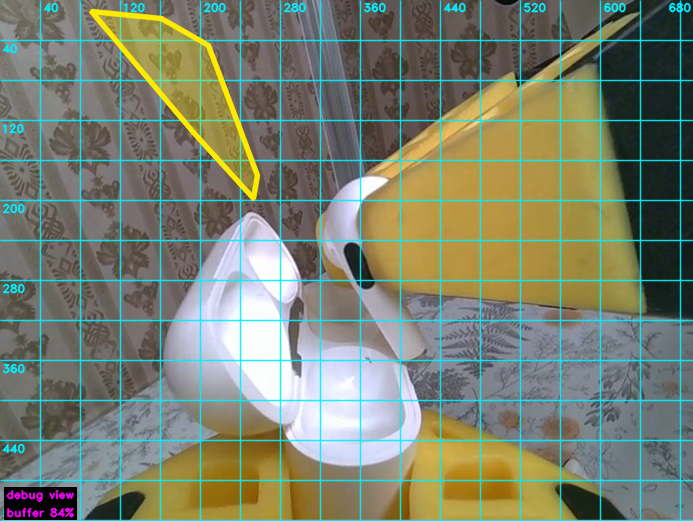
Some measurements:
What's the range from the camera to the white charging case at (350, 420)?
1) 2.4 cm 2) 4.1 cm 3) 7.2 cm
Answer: 3
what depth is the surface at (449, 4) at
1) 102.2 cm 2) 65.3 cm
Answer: 2
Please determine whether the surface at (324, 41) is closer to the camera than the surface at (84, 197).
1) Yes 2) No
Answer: 2
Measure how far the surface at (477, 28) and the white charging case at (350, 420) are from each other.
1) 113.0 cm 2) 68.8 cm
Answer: 2
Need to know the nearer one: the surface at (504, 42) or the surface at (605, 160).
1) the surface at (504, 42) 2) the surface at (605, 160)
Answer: 2
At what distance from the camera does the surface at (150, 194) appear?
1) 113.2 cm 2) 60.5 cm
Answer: 2
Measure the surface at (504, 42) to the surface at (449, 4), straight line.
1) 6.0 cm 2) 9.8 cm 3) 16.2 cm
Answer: 2
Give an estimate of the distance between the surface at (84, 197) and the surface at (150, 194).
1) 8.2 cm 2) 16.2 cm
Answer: 1
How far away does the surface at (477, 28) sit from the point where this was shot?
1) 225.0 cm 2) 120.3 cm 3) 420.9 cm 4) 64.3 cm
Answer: 4
